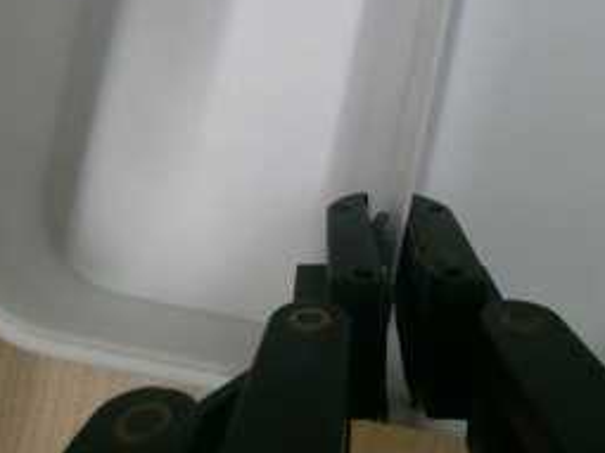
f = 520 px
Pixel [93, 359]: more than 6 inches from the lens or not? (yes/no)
No.

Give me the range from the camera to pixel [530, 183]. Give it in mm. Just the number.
99

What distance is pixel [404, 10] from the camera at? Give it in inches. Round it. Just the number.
4

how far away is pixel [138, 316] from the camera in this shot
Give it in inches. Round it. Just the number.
4

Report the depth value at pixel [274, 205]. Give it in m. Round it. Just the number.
0.11

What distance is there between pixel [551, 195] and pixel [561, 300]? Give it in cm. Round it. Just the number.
2

